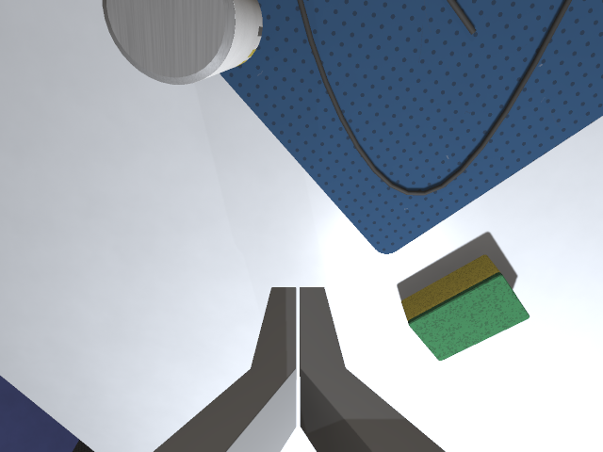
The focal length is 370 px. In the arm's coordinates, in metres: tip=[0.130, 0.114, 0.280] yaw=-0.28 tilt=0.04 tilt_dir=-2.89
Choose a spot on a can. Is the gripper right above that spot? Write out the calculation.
Can: pixel (184, 36)
Going straight down, the gripper lands at: (309, 109)
Error right in the image ≈ -0.062 m
Error up in the image ≈ 0.056 m
Image right, in the arm's axes = (cos(yaw), sin(yaw)) = (cos(-0.28), sin(-0.28)) = (0.961, -0.276)
Image up, in the arm's axes = (-sin(yaw), cos(yaw)) = (0.276, 0.961)
Move = error right × image right + error up × image up = -0.062 × (0.961, -0.276) + 0.056 × (0.276, 0.961) = (-0.044, 0.071) m
Goal = tip + move = (0.130, 0.114) + (-0.044, 0.071) = (0.086, 0.185) m
Distance to move = √((-0.044)² + 0.071²) = 0.084 m
Lined up (within 0.02 m)? 0.084 ≥ 0.02, so no
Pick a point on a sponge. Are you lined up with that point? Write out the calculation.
Sponge: pixel (464, 308)
Going straight down, the gripper lands at: (309, 109)
Error right in the image ≈ 0.154 m
Error up in the image ≈ -0.180 m
Image right, in the arm's axes = (cos(yaw), sin(yaw)) = (cos(-0.28), sin(-0.28)) = (0.961, -0.276)
Image up, in the arm's axes = (-sin(yaw), cos(yaw)) = (0.276, 0.961)
Move = error right × image right + error up × image up = 0.154 × (0.961, -0.276) + (-0.180) × (0.276, 0.961) = (0.098, -0.215) m
Goal = tip + move = (0.130, 0.114) + (0.098, -0.215) = (0.228, -0.101) m
Distance to move = √(0.098² + (-0.215)²) = 0.236 m
Lined up (within 0.02 m)? 0.236 ≥ 0.02, so no
